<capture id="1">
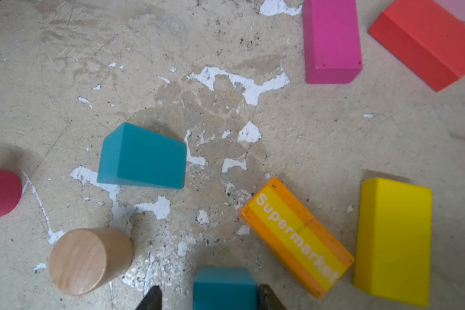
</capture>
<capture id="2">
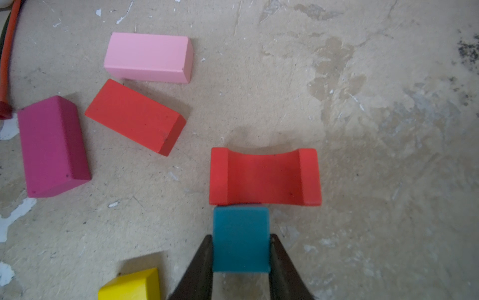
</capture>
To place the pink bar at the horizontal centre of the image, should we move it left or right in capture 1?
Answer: Left
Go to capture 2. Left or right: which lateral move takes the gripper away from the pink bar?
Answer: Right
